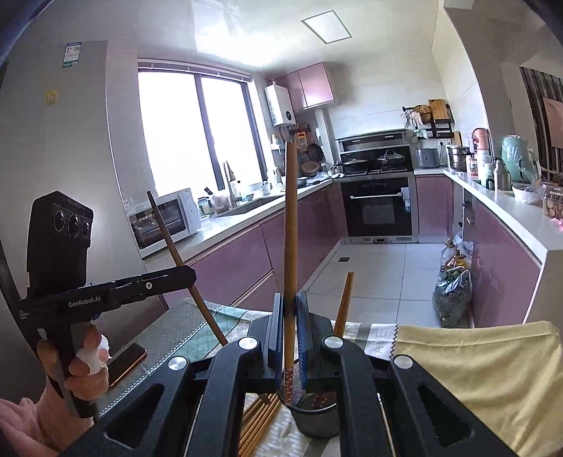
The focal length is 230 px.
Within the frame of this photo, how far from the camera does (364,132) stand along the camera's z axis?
2551 mm

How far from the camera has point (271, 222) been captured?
1462mm

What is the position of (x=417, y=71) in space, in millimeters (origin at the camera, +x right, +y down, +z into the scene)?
(1619, -1975, 1890)

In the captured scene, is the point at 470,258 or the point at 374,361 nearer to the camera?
the point at 374,361

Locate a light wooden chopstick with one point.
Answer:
[290, 229]

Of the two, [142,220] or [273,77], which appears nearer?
[142,220]

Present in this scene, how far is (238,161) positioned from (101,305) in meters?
2.33

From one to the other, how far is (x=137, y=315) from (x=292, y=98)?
287.5 centimetres

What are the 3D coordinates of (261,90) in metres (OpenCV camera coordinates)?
(-0.247, -1.674, 2.358)

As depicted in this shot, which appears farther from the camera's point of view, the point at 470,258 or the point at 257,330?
the point at 470,258

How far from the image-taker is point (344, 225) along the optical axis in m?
2.53

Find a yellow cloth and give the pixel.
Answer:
(470, 364)

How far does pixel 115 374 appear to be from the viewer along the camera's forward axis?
333mm

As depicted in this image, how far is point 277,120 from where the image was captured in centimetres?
248.5

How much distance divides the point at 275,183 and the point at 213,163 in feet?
2.65

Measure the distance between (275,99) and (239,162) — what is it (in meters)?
0.92

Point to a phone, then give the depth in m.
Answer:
[125, 362], 0.375 m

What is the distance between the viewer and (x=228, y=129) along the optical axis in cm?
214.6

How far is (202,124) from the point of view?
1.83m

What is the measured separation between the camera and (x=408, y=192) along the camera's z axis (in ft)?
6.69
